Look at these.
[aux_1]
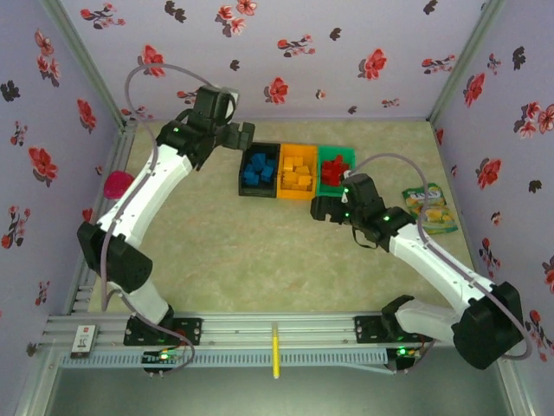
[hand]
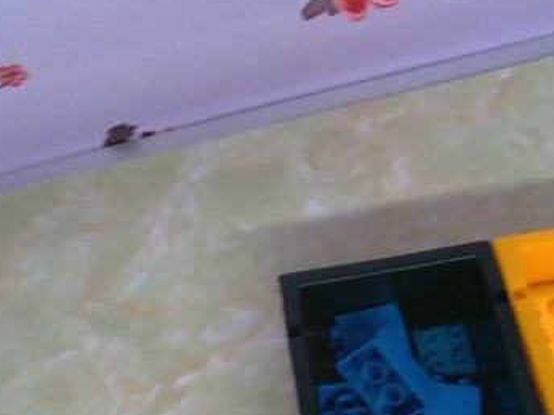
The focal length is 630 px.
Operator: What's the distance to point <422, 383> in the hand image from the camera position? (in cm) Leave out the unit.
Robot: 34.5
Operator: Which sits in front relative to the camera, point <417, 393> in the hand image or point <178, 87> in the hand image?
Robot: point <417, 393> in the hand image
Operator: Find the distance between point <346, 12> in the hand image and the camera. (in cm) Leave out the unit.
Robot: 47.6
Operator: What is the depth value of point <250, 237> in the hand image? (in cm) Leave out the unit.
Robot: 45.5
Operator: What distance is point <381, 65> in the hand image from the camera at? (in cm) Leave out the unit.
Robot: 53.0
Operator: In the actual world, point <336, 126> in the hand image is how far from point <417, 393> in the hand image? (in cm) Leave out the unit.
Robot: 23.0
